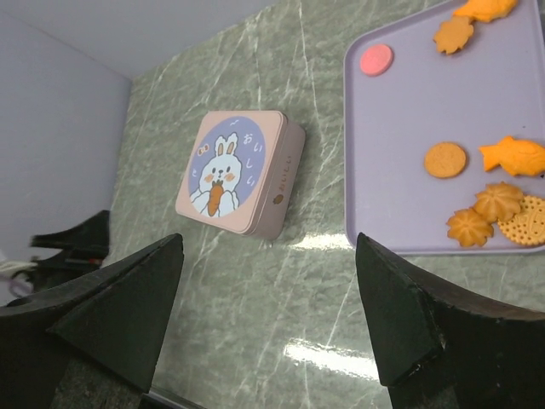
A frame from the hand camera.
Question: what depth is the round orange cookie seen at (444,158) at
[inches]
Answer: 14.6 inches

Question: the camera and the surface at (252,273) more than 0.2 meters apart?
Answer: yes

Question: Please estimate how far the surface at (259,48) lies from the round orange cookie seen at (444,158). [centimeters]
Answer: 40.5 centimeters

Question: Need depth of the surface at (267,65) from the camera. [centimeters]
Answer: 59.1 centimeters

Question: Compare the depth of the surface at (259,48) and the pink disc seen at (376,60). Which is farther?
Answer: the surface at (259,48)

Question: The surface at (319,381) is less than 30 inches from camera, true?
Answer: yes

